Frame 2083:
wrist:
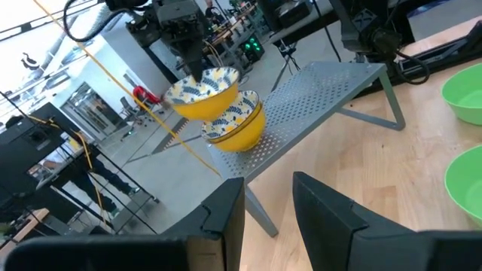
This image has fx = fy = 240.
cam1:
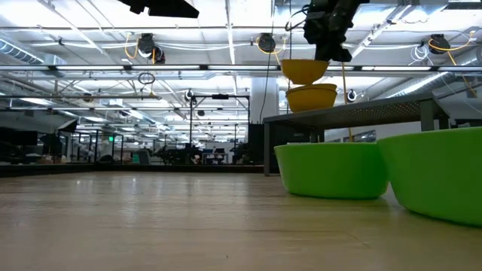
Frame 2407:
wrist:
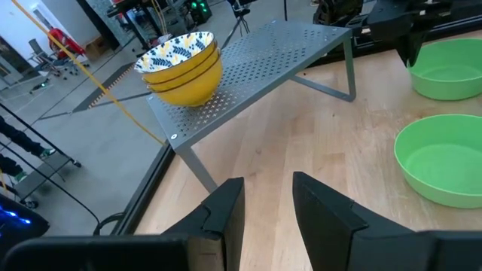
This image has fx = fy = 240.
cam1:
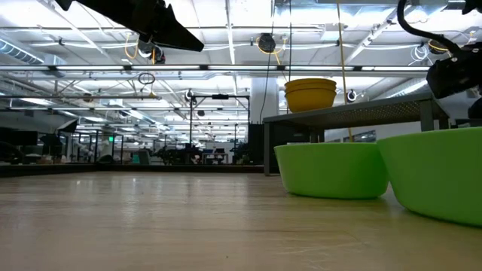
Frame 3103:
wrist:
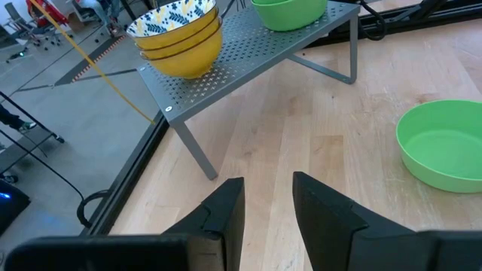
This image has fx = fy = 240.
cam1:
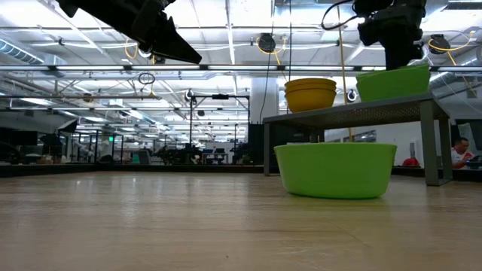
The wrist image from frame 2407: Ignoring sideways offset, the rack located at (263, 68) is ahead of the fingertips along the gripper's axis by 292 mm.
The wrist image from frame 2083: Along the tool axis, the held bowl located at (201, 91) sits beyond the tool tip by 339 mm.
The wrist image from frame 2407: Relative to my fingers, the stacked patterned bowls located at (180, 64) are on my left.
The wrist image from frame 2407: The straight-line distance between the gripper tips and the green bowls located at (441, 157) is 311 mm.
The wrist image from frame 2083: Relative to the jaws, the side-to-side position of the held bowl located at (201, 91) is 85 mm left.
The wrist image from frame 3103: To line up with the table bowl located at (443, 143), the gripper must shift right.
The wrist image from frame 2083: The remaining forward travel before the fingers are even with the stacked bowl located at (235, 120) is 267 mm.
